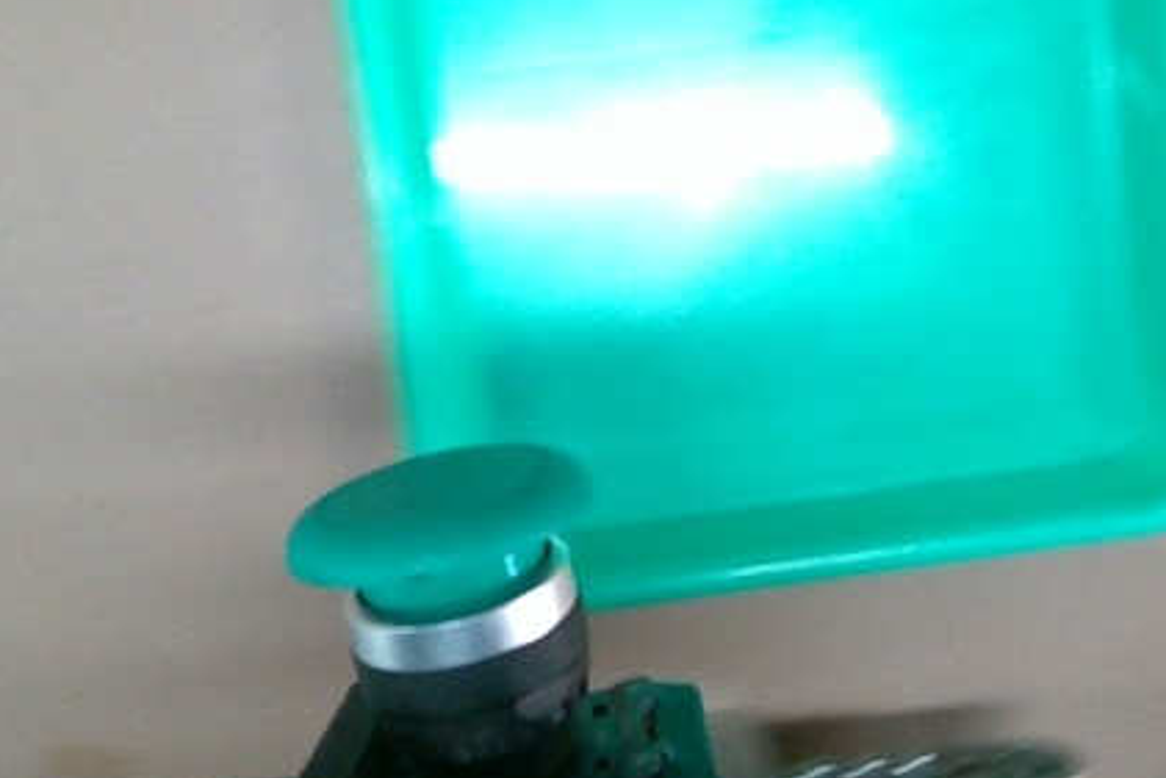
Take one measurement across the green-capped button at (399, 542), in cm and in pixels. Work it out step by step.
Physical span: about 3.8 cm
Edge pixels: (288, 561), (583, 512)
Span in the image = sqrt((583 - 288)^2 + (561 - 512)^2) = 299 px
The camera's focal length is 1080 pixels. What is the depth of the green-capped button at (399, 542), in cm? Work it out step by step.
Depth = focal length * physical span / span in the image = 1080 * 3.8 / 299 = 13.7 cm
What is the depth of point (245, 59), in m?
0.332
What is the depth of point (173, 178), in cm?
33.6
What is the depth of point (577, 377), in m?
0.344
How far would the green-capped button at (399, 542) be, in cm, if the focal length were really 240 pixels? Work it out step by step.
Depth = focal length * physical span / span in the image = 240 * 3.8 / 299 = 3.1 cm
